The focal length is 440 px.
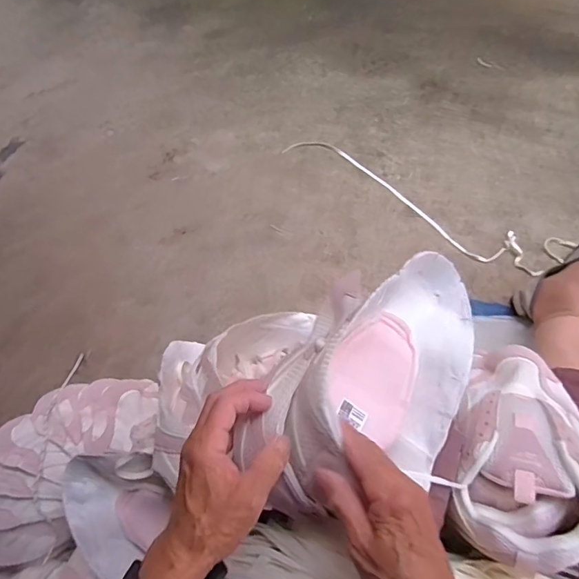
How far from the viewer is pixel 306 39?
128.1 centimetres

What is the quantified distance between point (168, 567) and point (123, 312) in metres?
0.67

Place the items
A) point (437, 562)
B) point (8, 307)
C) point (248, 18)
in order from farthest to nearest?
point (248, 18) → point (8, 307) → point (437, 562)

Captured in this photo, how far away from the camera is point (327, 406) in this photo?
342mm

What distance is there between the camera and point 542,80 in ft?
3.85

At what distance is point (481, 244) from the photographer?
0.96 metres

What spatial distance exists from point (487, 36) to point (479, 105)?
0.888 feet

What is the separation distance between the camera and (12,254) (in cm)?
99.6

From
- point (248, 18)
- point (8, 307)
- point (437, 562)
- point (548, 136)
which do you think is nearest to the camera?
point (437, 562)

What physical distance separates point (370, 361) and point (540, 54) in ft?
4.04

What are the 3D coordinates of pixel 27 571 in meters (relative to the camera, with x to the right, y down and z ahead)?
(-0.398, 0.420, 0.671)

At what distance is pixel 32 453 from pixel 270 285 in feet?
1.68

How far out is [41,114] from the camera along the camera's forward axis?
1164 mm

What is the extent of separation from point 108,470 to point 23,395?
0.44 meters

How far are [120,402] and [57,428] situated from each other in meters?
0.10

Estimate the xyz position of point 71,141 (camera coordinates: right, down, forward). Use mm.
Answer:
(-607, -415, 1134)

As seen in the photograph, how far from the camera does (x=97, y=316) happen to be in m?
0.90

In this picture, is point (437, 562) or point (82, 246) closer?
point (437, 562)

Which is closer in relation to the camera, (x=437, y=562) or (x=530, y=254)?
(x=437, y=562)

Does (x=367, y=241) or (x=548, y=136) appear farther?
(x=548, y=136)

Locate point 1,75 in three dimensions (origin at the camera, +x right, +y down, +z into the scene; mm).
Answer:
(-879, -653, 1212)

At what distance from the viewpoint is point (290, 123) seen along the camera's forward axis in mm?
1121

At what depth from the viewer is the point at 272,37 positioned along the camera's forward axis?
128.8 centimetres
